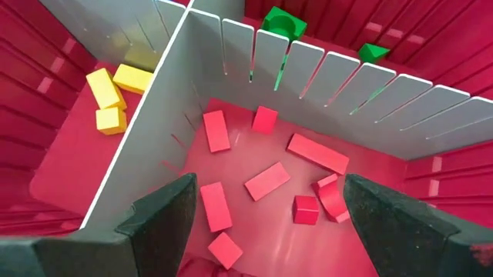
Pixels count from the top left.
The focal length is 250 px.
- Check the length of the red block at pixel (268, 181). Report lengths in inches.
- About 2.4 inches
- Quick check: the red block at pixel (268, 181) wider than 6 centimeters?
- No
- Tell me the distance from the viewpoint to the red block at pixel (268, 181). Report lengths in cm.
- About 35.7 centimeters
